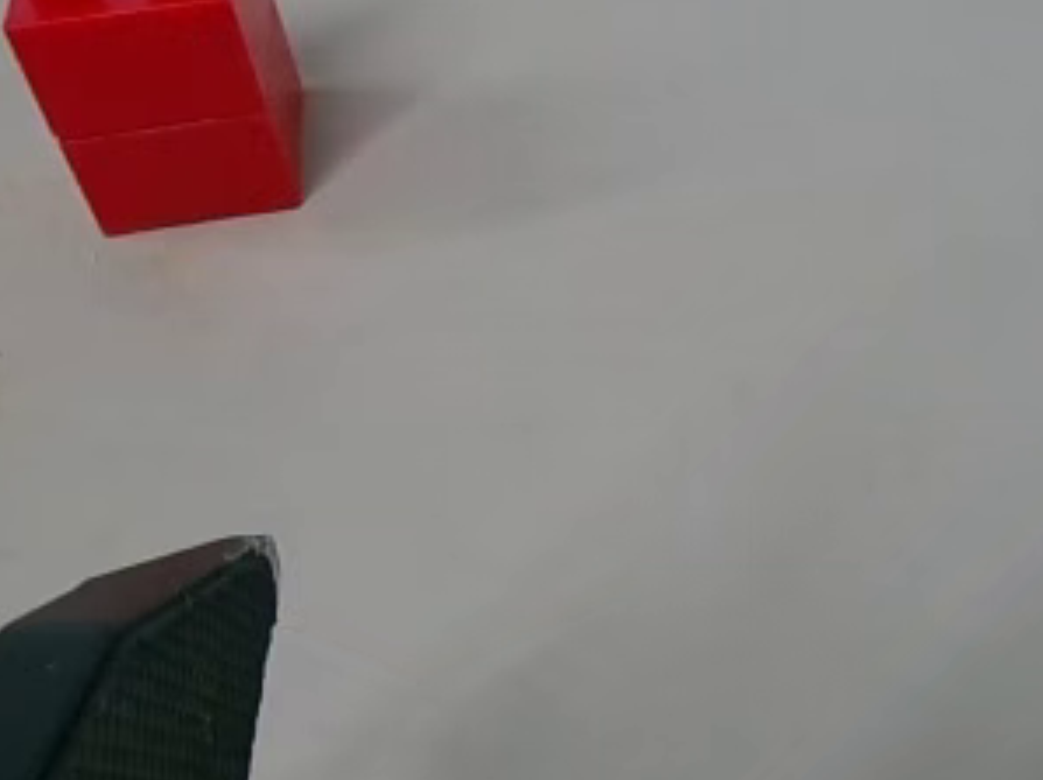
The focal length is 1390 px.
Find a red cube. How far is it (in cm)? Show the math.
Position in the image: (155, 50)
Edge pixels: (32, 92), (279, 14)
Apparent span = √((279 − 32)² + (92 − 14)²) = 259 px
Actual span ≈ 3.6 cm
Depth = focal length × actual span / apparent span = 1390 × 3.6 / 259 = 19.3 cm
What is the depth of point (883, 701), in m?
0.137
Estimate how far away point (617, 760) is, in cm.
13.6
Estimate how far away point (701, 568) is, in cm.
15.0
